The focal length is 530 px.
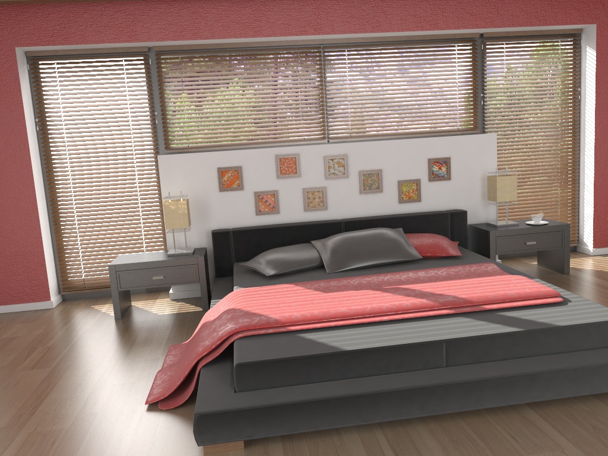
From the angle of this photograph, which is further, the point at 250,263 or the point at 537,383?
the point at 250,263

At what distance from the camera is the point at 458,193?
463 cm

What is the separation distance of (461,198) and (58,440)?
360 cm

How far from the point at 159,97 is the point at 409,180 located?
2.25 m

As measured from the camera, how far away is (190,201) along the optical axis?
4.34 m

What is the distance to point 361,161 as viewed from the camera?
14.7 ft

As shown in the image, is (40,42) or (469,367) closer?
(469,367)

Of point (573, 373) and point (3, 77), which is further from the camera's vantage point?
point (3, 77)

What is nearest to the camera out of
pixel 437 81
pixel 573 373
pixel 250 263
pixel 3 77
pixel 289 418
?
pixel 289 418

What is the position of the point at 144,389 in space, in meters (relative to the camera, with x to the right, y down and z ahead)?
(-0.83, 0.84, 2.73)

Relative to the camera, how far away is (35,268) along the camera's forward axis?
14.3 ft

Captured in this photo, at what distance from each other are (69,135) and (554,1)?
4331mm

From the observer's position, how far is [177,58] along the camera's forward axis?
14.5 ft

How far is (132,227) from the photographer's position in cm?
458

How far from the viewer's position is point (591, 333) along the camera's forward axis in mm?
2391

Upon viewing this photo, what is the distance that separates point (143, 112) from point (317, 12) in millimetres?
1675

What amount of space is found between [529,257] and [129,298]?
368 centimetres

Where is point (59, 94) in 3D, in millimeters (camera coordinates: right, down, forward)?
(-2043, -1119, 4402)

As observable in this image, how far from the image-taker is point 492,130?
4888mm

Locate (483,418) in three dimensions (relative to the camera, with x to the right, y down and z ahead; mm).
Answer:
(756, 806, 2224)

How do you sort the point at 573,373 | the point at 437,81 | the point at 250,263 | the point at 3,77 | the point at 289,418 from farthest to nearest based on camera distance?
the point at 437,81
the point at 3,77
the point at 250,263
the point at 573,373
the point at 289,418

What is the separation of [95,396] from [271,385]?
3.43 feet

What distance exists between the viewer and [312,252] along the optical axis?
3.86 meters
